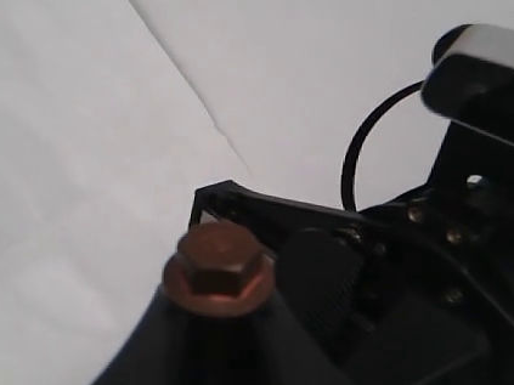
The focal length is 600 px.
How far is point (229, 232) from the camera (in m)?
0.107
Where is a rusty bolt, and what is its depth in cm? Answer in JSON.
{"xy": [216, 276], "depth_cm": 9.9}
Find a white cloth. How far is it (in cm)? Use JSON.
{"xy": [17, 146], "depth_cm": 48.9}
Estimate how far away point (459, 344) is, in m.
0.153
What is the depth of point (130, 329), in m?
0.476
